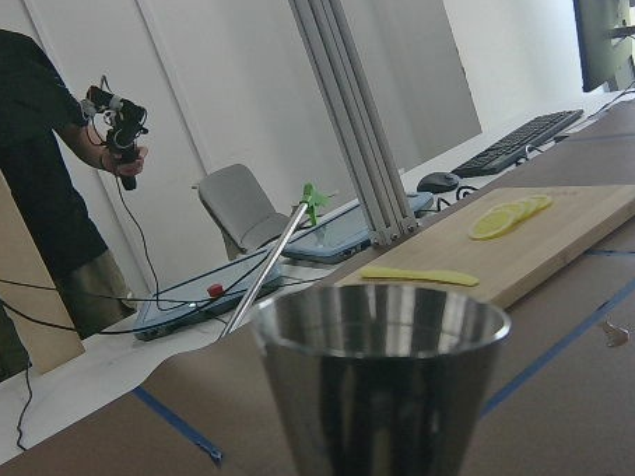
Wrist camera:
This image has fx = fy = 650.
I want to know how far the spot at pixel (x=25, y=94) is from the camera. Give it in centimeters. The distance from the camera to the spot at pixel (x=25, y=94) is 121.1cm.
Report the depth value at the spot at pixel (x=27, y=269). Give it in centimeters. The depth of the spot at pixel (x=27, y=269) is 122.7cm.
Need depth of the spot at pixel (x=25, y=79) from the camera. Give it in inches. Measured from the camera, the spot at pixel (x=25, y=79) is 47.7in away.
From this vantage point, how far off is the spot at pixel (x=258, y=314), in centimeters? In this image, the depth of the spot at pixel (x=258, y=314) is roughly 21.2cm.
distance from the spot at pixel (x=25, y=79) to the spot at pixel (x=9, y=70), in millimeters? The real-world distance between the spot at pixel (x=25, y=79) and the spot at pixel (x=9, y=70) is approximately 500mm.
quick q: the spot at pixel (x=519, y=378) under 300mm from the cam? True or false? False
